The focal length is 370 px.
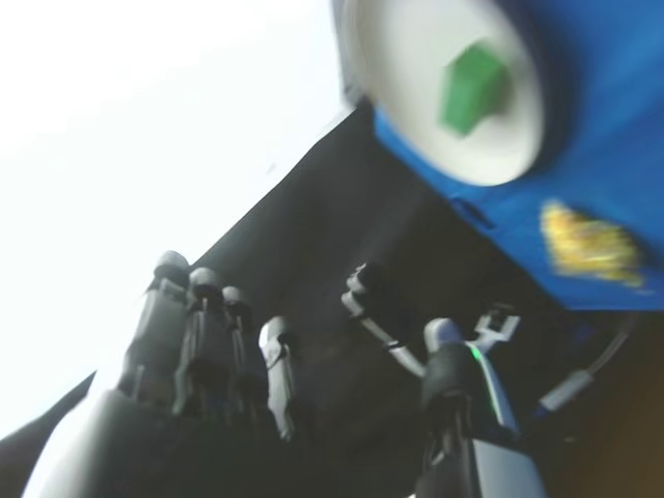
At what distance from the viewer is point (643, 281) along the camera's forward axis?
227 millimetres

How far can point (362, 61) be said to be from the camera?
0.238 metres

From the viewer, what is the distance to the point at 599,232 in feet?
0.690
